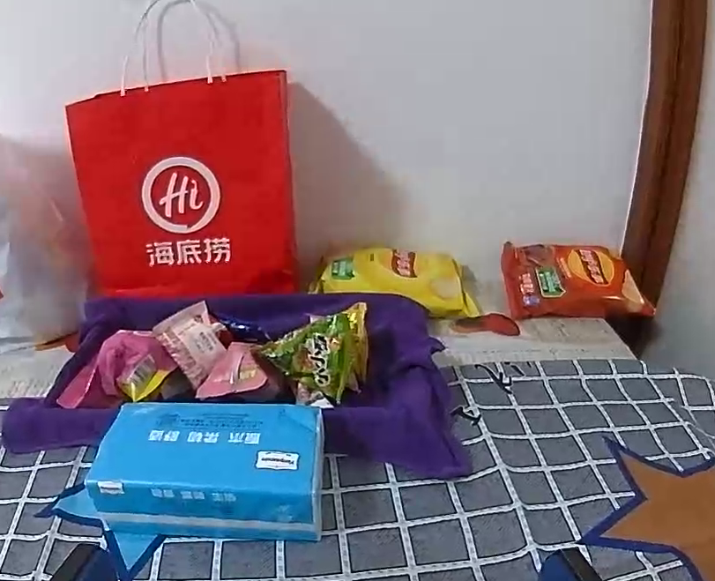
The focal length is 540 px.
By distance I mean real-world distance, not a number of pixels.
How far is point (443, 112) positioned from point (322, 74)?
15.0 centimetres

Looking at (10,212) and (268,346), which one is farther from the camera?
(10,212)

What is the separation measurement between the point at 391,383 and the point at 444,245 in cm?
29.8

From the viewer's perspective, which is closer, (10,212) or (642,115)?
(10,212)

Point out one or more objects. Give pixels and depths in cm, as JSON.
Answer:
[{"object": "yellow chip bag", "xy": [398, 273], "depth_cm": 63.2}, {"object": "red paper bag", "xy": [186, 185], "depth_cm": 54.3}, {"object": "purple cloth", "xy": [398, 419], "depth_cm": 40.2}, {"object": "orange-red chip bag", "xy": [574, 282], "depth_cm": 64.3}, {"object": "blue tissue pack", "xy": [212, 472], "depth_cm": 31.8}]

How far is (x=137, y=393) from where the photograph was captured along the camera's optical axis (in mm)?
415

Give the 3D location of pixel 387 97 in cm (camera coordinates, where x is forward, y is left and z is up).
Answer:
(62.2, -3.7, 23.3)

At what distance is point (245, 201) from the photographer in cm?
55.3

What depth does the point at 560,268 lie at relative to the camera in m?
0.658

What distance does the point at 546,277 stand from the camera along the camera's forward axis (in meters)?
0.646

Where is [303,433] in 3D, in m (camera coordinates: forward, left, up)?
(0.353, 0.036, -0.095)

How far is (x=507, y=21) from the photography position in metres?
0.582

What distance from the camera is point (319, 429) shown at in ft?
1.189

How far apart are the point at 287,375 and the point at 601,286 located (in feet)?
1.397

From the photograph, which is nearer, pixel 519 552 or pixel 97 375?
pixel 519 552

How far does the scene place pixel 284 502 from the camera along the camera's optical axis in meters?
0.312

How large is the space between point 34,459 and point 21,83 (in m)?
0.466

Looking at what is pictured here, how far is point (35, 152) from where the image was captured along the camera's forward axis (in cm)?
59.8
